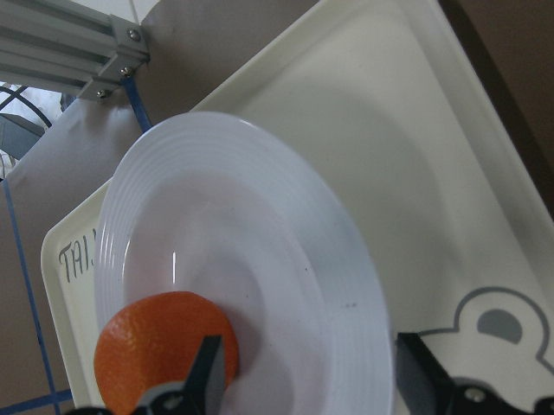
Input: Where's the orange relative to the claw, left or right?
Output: Left
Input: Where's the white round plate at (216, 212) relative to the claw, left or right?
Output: Left
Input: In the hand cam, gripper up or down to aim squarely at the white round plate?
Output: Up
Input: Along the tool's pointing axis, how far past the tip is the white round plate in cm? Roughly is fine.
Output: 8 centimeters
